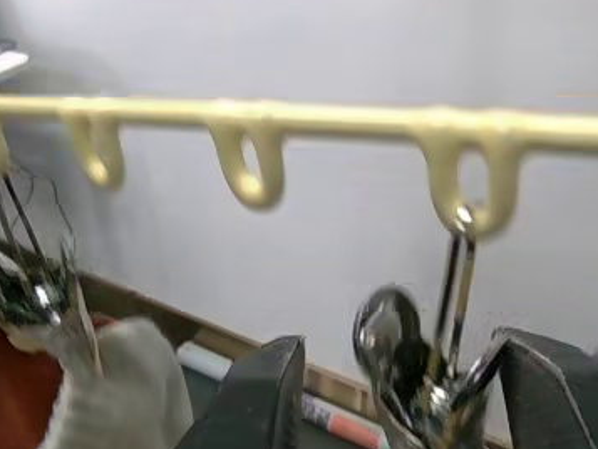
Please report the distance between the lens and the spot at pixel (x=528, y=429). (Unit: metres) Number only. 0.087
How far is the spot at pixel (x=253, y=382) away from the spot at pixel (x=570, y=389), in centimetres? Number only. 3.9
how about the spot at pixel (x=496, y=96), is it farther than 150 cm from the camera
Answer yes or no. No.
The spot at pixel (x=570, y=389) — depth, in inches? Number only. 2.9
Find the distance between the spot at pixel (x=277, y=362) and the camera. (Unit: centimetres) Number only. 8.8
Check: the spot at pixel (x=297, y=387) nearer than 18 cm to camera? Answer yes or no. Yes.
